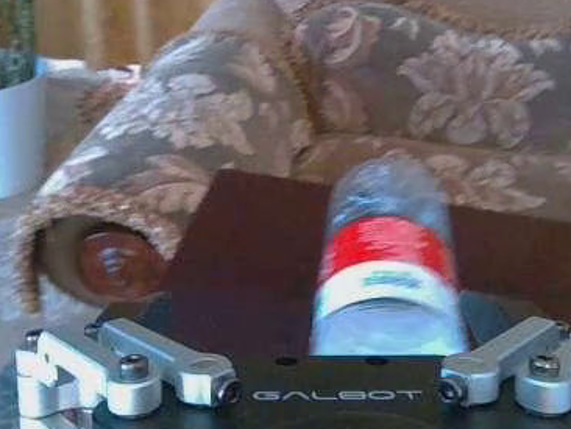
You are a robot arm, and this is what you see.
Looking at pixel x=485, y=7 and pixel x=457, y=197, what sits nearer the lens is pixel x=457, y=197.
